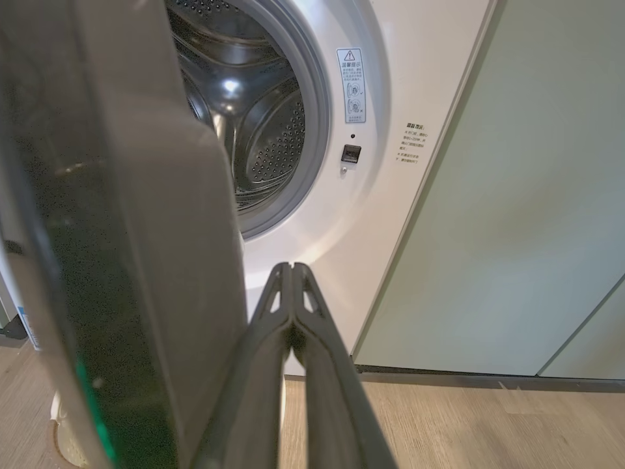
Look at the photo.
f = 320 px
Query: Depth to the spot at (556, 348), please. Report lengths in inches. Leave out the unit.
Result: 26.2
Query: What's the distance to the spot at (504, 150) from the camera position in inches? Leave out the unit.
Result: 16.1
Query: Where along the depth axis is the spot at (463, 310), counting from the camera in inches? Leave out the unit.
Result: 22.5
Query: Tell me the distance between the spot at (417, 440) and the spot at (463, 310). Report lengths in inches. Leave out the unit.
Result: 10.8
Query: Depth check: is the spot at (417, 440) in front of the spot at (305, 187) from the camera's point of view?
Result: nope
